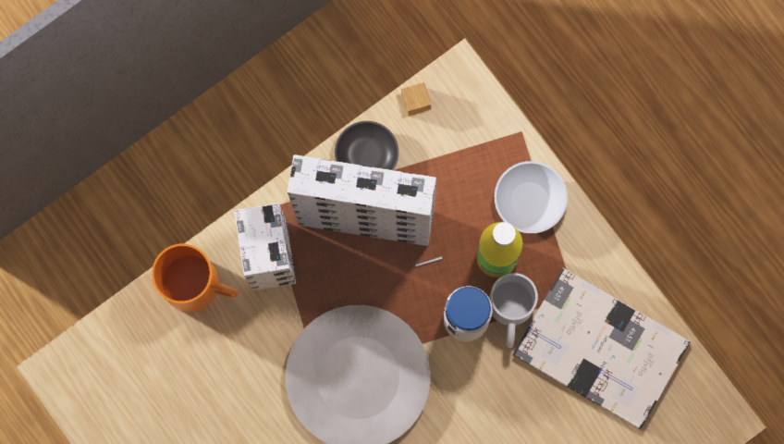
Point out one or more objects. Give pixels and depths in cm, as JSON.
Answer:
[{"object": "bottle", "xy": [499, 249], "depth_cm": 275.6}, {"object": "box", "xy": [264, 247], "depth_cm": 277.7}]

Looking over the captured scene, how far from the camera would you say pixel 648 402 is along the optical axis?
9.477 ft

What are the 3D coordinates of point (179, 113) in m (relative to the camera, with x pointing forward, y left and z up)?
(3.694, 0.391, 0.200)

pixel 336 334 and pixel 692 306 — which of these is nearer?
pixel 336 334

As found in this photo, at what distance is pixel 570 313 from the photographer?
2910 mm

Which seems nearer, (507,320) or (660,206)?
(507,320)

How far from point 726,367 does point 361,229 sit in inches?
39.28

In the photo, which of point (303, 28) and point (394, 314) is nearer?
point (394, 314)

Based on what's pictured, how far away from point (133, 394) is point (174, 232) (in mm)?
779

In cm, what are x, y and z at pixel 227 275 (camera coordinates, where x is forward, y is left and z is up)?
(294.2, 24.1, -7.8)

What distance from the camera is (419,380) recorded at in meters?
2.900

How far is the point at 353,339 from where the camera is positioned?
292.0 centimetres

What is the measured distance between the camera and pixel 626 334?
9.529ft

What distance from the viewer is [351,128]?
2.954 meters

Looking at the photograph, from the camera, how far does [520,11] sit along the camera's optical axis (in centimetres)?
371.8

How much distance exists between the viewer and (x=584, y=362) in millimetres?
2899

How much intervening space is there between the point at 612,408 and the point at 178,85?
108.4 cm

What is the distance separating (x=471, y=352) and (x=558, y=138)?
2.805 ft
